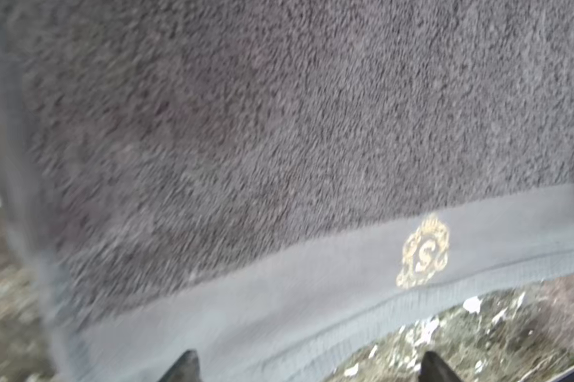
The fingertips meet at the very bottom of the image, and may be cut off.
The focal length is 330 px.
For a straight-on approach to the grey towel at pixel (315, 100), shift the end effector 0.5cm right and 5.5cm up.
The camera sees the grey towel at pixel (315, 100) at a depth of 13.7cm.
